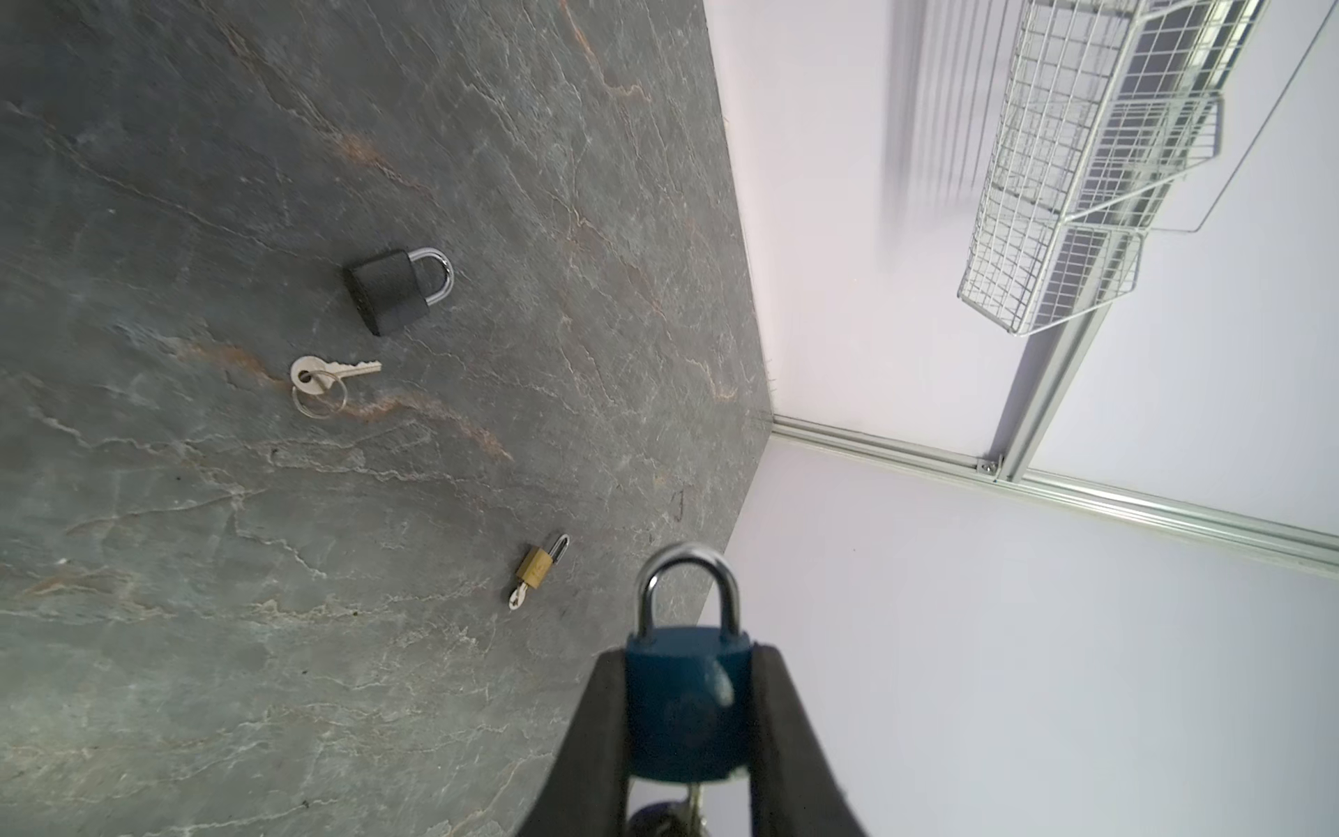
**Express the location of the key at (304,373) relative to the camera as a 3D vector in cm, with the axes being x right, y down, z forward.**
[-16.9, -1.6, 21.2]

